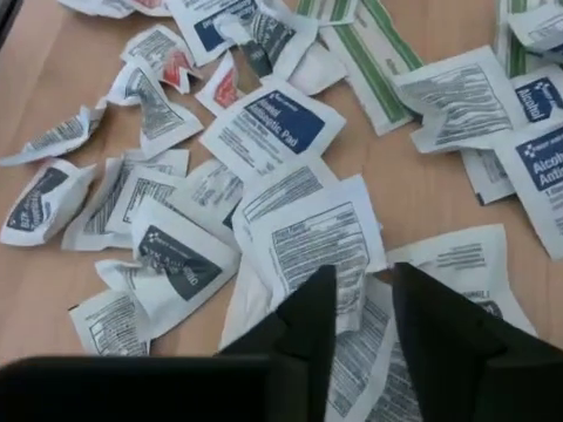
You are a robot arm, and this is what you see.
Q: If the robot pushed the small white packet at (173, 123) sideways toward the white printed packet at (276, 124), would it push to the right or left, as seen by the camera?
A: Right.
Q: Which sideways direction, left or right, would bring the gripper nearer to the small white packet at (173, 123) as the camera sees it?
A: Left.
